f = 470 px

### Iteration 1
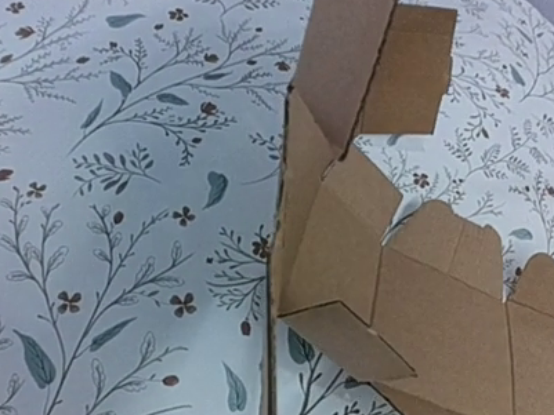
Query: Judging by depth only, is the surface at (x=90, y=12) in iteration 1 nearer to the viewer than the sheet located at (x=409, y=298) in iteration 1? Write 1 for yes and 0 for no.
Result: 0
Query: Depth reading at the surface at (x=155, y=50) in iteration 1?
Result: roughly 0.340 m

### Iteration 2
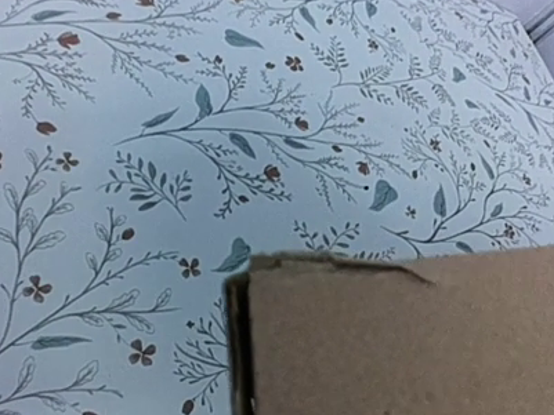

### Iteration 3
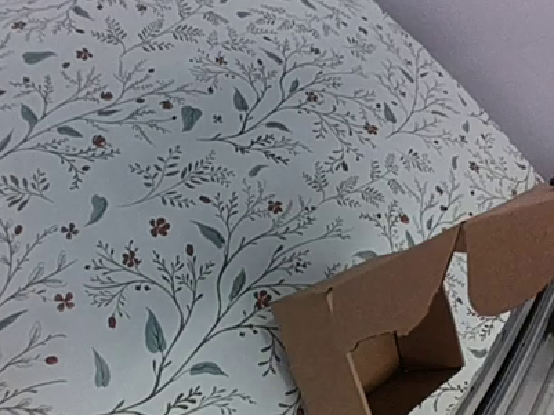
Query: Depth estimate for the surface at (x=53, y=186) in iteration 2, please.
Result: roughly 0.238 m

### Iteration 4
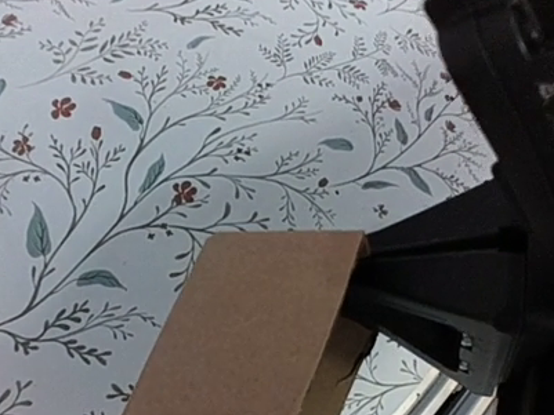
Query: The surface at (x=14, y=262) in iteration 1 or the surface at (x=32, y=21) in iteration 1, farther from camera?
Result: the surface at (x=32, y=21) in iteration 1
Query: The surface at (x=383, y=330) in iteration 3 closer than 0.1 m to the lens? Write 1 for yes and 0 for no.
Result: 0
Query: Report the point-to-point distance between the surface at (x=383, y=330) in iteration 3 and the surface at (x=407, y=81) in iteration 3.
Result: roughly 0.462 m
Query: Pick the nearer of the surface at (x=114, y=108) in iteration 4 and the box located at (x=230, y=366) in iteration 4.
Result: the box located at (x=230, y=366) in iteration 4
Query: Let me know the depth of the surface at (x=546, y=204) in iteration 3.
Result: roughly 0.155 m
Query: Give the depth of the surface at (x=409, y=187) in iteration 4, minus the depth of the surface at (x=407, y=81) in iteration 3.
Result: -0.280 m
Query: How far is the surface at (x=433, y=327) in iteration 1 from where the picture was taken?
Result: roughly 0.266 m
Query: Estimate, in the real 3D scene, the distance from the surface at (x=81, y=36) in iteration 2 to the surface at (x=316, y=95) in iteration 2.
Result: roughly 0.178 m
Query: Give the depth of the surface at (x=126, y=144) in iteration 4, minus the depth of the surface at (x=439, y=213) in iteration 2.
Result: -0.088 m
